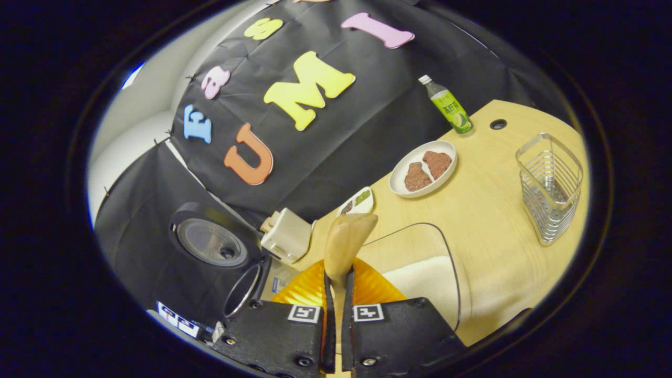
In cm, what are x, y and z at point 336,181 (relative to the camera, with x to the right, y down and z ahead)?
(0.8, -5.5, 72.5)

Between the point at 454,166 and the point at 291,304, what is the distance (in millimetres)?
420

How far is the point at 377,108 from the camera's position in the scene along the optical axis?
526 millimetres

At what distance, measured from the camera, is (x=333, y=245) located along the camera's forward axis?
9.8 centimetres

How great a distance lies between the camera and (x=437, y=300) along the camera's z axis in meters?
0.15

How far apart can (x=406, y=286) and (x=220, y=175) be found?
3.365 feet

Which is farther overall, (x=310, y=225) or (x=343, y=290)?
(x=310, y=225)

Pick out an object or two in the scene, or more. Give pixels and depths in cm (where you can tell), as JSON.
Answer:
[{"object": "wooden spoon", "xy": [346, 235], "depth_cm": 9.7}, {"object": "white box", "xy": [286, 233], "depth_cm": 52.6}, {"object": "open rice cooker", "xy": [215, 247], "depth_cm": 31.1}, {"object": "green bottle", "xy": [449, 107], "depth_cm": 28.8}, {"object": "small dish", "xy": [359, 200], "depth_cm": 57.9}, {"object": "wire chopstick holder", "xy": [552, 184]}]

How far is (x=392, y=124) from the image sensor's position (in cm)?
54.5

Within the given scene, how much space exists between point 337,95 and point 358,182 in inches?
16.49

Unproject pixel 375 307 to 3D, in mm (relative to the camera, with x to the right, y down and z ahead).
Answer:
(19, 62, 60)

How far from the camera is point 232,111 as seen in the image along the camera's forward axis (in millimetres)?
623

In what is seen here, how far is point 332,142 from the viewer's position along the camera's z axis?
645 mm

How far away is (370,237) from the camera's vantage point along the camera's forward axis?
1.359 ft

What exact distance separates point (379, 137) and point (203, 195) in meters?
1.04

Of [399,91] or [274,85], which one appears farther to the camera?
[274,85]

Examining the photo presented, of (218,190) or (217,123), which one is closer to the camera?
(217,123)

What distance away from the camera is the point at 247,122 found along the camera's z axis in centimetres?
64.9
